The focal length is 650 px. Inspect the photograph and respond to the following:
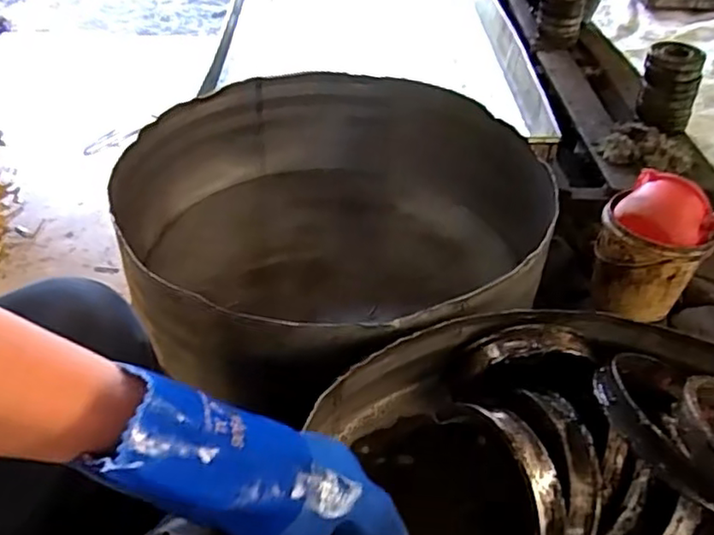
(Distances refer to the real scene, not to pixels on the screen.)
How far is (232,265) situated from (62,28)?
1401 millimetres

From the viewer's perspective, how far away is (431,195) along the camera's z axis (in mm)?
1115

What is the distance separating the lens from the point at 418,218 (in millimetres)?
1086

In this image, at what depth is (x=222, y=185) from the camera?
1.122 metres

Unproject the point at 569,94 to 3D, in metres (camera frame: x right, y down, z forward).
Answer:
(0.514, -0.420, 1.583)

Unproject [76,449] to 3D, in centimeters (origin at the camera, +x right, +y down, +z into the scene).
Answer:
(-15.6, 10.1, 36.4)

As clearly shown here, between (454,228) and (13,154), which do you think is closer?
(454,228)

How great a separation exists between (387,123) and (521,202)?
270mm

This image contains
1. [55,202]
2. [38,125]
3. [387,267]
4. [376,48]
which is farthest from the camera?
[376,48]

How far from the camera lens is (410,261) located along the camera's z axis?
1041 millimetres

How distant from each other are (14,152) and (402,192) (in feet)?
3.295

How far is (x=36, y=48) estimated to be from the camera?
195.9 cm

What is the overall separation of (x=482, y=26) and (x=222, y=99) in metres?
0.994

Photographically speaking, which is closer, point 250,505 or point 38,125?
point 250,505

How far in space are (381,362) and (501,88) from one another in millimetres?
1131

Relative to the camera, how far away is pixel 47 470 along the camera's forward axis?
1.630 ft

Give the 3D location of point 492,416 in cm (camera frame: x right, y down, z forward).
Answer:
(12.3, 13.5, 58.9)

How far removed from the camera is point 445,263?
102.0 cm

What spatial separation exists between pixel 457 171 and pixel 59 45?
147.7 centimetres

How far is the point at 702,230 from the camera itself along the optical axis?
101.8 centimetres

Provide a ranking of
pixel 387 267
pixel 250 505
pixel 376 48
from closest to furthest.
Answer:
pixel 250 505
pixel 387 267
pixel 376 48

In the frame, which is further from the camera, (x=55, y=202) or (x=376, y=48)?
(x=376, y=48)

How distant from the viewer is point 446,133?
3.484ft
